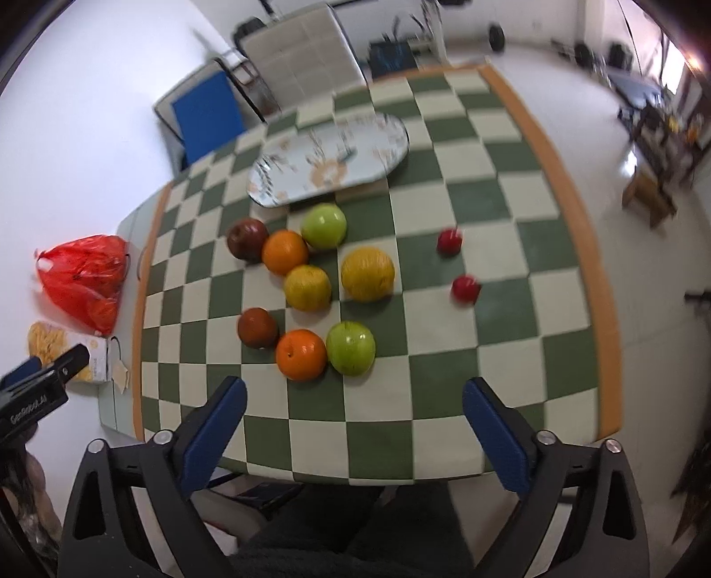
If you moved each item into the custom-cut foam slot meant for the other, which would drop in easily, the red apple at (465, 287) or the green apple at (349, 340)? the red apple
Scanning sideways across the image, starting from which edge, left or right, would the red apple at (465, 287) turn up sooner? right
Which direction, as seen by the camera, would carry the green apple at (349, 340) toward the red apple at (465, 287) rather than away from it: left or right? right
Would a positive result for the width of the red apple at (465, 287) minus the width of the oval floral plate at (351, 151) indicate a calculation mistake? yes
